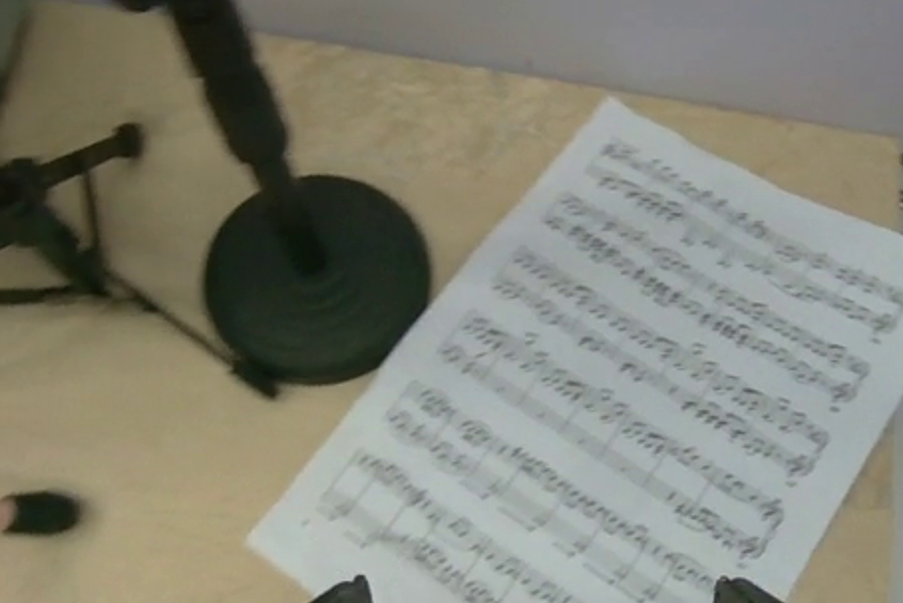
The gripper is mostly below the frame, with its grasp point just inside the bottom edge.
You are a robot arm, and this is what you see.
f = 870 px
> Does the white music sheet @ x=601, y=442 appear on the left or right relative to the tool tip?
Right.
> Distance the end effector must still advance to draw even with the white music sheet?
~7.7 inches.
